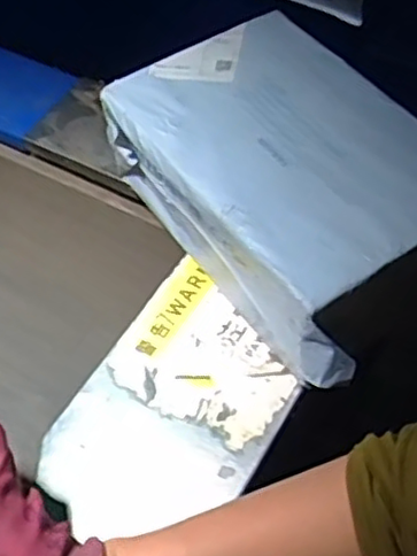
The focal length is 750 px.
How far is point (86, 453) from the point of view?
57.3cm

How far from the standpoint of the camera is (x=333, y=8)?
1130 mm

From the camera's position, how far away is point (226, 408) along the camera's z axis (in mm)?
587

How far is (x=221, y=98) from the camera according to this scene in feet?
2.09

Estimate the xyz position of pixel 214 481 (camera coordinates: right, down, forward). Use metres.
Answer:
(0.005, 0.150, 0.558)

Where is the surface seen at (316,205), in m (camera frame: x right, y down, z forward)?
(0.081, -0.055, 0.557)

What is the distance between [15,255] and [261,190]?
0.930 ft

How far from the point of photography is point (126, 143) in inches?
25.65

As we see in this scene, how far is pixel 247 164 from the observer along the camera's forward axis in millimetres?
590

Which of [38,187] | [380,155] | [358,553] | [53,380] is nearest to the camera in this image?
[358,553]

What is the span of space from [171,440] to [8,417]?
0.491ft

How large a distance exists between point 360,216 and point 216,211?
107 millimetres

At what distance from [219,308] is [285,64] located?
220 mm

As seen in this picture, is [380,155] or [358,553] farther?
[380,155]

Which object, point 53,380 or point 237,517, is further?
point 53,380

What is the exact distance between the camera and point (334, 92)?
0.63 m

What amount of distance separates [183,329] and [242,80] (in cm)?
21.9

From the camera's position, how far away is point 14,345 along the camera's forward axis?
679 mm

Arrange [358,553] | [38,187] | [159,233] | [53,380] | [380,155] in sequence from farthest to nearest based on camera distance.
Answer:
[38,187], [159,233], [53,380], [380,155], [358,553]

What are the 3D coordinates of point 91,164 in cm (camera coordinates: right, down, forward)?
(-11.7, -11.4, 75.6)

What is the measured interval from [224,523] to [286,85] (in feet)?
1.18

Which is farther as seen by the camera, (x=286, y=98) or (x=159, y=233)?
(x=159, y=233)

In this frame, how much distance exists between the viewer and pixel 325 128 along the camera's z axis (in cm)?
60.1
